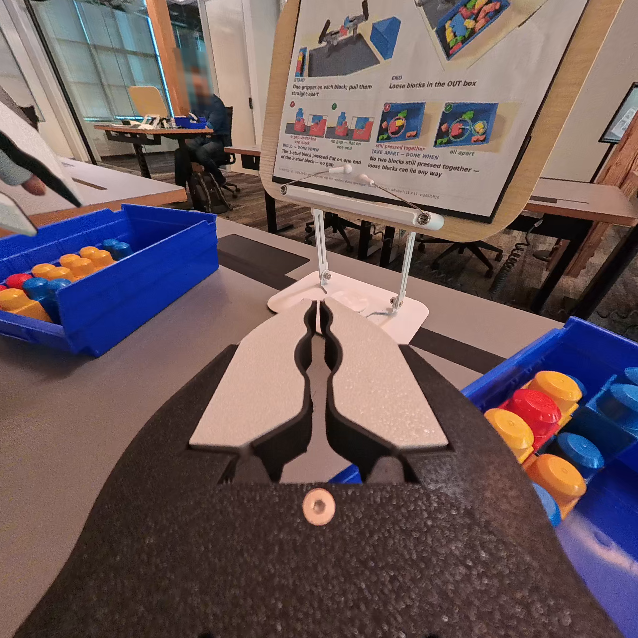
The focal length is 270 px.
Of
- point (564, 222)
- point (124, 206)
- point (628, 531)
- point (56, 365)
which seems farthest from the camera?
point (564, 222)

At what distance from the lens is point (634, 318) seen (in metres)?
1.654

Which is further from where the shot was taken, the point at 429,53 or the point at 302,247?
the point at 302,247

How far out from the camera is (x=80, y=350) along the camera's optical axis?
322 mm

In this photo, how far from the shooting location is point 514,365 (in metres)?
0.202

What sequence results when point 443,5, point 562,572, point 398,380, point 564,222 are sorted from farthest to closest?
point 564,222 > point 443,5 > point 398,380 > point 562,572

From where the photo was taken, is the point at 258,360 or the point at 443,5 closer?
the point at 258,360

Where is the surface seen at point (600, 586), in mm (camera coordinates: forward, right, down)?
(177, 186, 177)

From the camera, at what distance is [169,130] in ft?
8.716

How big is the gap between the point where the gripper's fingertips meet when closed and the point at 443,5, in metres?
0.309

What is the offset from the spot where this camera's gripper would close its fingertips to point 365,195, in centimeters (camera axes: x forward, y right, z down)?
(16.7, 5.3, -13.5)

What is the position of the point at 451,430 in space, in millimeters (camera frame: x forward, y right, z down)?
(67, 33, 28)

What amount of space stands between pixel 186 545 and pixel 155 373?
322mm

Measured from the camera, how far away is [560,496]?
17.3 centimetres

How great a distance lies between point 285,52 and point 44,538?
53.7 cm

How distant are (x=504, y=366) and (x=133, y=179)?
3.828 feet

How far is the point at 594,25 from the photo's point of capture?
0.193m

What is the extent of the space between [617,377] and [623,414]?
4.7 cm

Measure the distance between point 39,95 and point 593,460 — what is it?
7190mm

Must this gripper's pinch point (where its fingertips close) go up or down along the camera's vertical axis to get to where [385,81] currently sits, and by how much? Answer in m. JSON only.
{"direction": "up", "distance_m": 0.237}

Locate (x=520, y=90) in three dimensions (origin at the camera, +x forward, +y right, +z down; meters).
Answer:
(0.220, 0.166, -0.188)

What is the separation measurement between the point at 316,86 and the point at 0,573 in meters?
0.513

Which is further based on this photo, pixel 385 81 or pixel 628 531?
pixel 385 81

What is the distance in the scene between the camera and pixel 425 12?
248 mm

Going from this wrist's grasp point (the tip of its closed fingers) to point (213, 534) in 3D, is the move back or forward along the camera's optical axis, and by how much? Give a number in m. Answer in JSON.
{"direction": "back", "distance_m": 0.098}

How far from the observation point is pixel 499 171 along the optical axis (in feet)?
0.774

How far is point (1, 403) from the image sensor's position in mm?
279
